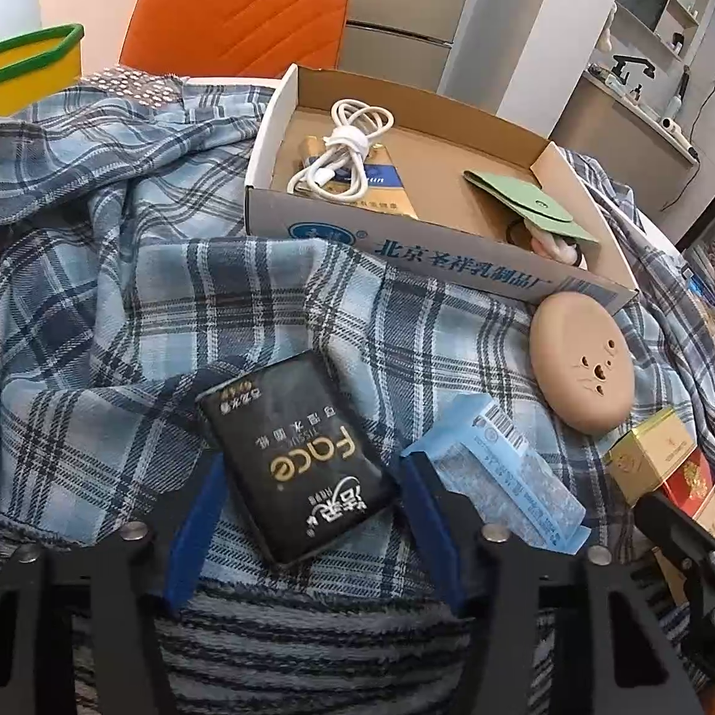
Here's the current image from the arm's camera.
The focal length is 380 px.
<question>If the pale blue packet at <481, 456> and the black tissue pack were packed in a box in reverse order from how the photo shows them, which side would the pale blue packet at <481, 456> be on, right or left?</question>
<answer>left</answer>
<question>Which half of a non-mirrored copy of this photo contains the part of the plaid shirt at <36, 286>, left or right?</question>
<answer>left</answer>
<question>Sweeping across the picture rightward, which of the pale blue packet at <481, 456> or the black tissue pack gets touched first?</question>
<answer>the black tissue pack</answer>
